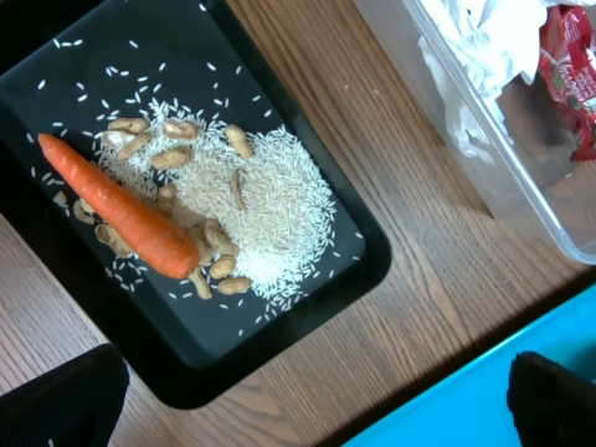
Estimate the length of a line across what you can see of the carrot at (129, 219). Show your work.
True size ≈ 12.3 cm
Endpoints: (46, 157), (193, 267)
Size in pixels = √((193 − 46)² + (267 − 157)²) = 184 px
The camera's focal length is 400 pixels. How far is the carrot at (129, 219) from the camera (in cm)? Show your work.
Depth = focal length × true size / size in pixels = 400 × 12.3 / 184 = 26.7 cm
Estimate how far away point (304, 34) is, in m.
0.283
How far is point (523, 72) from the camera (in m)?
0.269
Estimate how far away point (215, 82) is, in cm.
28.0
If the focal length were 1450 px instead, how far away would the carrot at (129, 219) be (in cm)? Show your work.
Depth = focal length × true size / size in pixels = 1450 × 12.3 / 184 = 96.9 cm
